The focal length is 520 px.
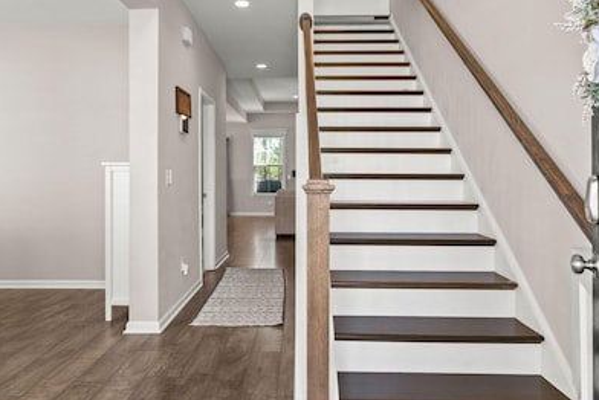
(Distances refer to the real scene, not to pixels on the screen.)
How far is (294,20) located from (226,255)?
11.2 ft

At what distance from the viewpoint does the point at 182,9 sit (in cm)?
445

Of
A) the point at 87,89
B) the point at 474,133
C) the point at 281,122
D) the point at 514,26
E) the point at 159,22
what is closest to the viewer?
the point at 514,26

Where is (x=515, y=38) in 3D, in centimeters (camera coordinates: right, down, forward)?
(108, -81, 258)

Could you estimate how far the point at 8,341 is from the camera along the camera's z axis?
3.52 m

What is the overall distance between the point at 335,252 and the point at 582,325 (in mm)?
1266

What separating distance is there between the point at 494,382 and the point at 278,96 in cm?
928

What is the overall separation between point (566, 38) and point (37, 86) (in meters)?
4.84

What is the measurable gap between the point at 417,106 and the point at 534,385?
2594 mm

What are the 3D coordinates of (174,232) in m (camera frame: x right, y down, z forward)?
(-1.04, 0.27, 4.32)

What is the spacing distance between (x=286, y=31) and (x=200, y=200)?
1.97 meters

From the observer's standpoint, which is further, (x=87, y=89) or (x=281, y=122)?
(x=281, y=122)

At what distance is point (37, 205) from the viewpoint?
5194 mm

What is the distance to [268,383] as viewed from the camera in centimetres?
280

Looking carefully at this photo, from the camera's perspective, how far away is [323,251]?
1.92 metres

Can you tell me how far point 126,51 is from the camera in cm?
512

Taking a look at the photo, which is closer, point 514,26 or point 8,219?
point 514,26

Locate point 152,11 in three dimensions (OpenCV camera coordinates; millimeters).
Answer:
(-1081, -1384, 3718)

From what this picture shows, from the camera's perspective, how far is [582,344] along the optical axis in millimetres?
1880

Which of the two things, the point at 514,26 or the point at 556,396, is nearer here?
the point at 556,396

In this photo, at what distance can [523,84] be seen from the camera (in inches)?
98.7

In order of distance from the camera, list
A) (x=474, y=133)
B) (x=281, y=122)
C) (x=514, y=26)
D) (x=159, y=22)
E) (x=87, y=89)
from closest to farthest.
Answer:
1. (x=514, y=26)
2. (x=474, y=133)
3. (x=159, y=22)
4. (x=87, y=89)
5. (x=281, y=122)

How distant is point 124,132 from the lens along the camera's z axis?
5.16 metres
